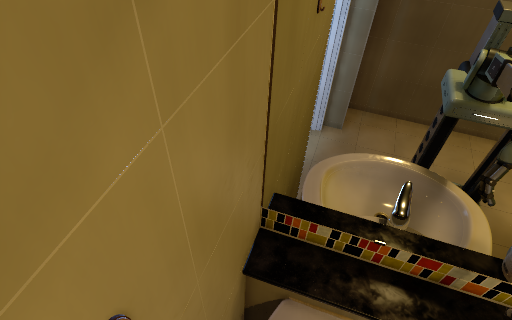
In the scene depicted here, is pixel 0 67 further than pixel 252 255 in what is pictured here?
No

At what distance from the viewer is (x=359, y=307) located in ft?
2.67

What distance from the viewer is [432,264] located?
2.681 ft

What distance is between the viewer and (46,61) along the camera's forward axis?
16.0 centimetres

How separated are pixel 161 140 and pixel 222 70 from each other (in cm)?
13.4

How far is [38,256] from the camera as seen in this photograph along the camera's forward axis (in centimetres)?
18.8

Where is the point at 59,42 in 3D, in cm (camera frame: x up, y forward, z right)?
(5.9, 16.4, -9.9)

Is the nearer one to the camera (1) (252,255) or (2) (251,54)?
(2) (251,54)

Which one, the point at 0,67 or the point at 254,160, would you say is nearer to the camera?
the point at 0,67

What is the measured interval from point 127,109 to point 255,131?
390mm

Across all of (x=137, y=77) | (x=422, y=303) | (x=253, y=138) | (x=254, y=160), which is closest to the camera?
(x=137, y=77)

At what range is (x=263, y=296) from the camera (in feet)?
3.30

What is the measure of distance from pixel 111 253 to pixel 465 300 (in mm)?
915

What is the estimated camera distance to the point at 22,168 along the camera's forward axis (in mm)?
163

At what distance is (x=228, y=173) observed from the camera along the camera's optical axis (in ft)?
1.68

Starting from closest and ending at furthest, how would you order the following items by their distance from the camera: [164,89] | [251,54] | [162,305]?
1. [164,89]
2. [162,305]
3. [251,54]

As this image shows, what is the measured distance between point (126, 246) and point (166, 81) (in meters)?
0.14

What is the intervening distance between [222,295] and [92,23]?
25.72 inches

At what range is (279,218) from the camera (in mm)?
907

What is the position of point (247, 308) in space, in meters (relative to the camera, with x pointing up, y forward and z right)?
(-0.514, 1.126, -0.029)

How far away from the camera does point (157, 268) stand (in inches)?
13.78

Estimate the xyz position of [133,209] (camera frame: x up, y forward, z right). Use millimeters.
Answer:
(-42, 272, -103)

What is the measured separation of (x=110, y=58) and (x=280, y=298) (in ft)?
3.03
